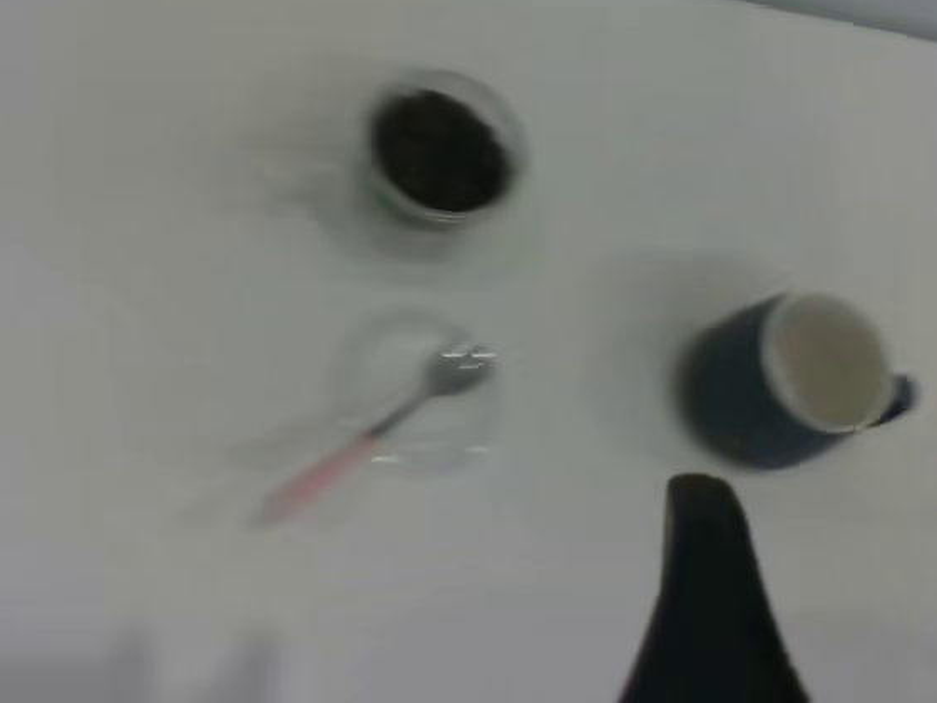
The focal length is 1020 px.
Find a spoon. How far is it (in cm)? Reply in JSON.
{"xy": [452, 372], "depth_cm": 56.0}
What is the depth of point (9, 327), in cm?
49.1
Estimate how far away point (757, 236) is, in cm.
67.0
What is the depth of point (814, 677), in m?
0.575
